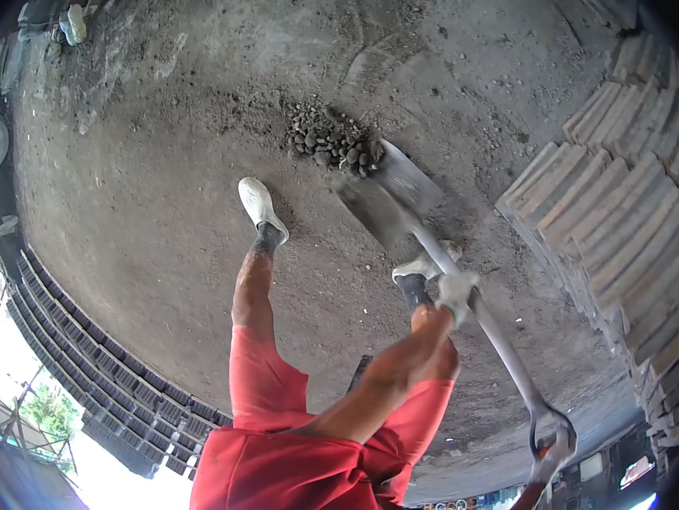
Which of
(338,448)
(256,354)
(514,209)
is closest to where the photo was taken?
(338,448)

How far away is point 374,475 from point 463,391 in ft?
3.947

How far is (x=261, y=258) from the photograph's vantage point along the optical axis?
637 millimetres

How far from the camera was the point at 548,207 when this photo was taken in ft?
1.640

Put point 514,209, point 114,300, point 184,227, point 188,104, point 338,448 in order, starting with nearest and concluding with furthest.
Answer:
point 338,448 → point 514,209 → point 188,104 → point 184,227 → point 114,300

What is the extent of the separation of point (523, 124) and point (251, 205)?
89.2 centimetres

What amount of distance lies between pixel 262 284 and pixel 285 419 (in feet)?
0.975

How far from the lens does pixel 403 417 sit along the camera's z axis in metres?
0.429

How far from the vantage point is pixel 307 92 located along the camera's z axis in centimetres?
65.7

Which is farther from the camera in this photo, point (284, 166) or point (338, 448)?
point (284, 166)

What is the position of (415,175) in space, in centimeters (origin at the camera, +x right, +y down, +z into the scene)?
(21.3, -22.2, 68.1)

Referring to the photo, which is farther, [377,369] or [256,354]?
[256,354]

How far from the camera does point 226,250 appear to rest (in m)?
1.007

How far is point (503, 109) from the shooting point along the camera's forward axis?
55.0cm

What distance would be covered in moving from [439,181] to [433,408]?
1.997 ft

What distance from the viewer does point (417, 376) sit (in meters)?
0.360

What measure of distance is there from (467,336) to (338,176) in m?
0.862

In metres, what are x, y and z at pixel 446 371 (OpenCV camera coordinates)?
(0.215, 0.231, 0.454)

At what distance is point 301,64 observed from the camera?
604 mm

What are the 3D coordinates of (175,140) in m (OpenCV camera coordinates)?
(-0.620, -0.441, 0.778)

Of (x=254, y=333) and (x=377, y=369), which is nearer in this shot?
(x=377, y=369)

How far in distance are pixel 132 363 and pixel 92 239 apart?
4.655 feet

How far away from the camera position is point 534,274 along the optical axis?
0.789 meters
